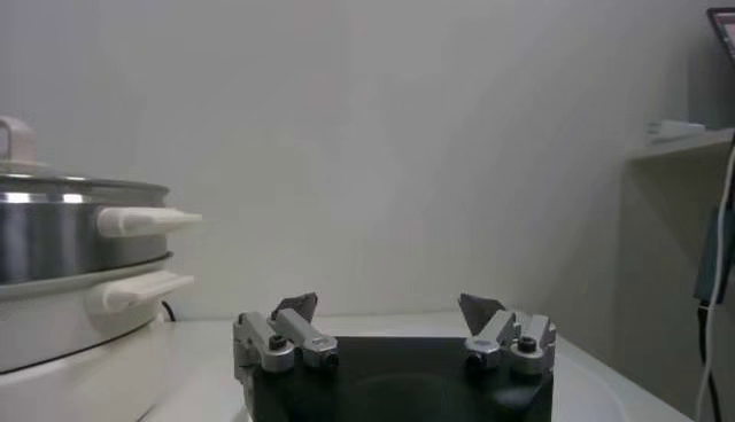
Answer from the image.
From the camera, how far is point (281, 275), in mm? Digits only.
685
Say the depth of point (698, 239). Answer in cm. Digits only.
75.5
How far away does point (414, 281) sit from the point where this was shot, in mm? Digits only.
701
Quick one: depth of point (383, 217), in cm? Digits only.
69.3
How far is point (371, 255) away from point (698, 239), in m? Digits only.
0.666
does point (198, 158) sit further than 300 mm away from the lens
Yep.
